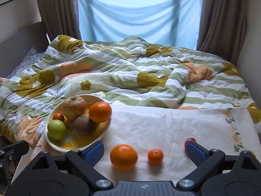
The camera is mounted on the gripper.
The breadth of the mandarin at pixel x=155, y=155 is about 3.5 centimeters.
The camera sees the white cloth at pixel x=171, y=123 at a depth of 37.6 centimeters.
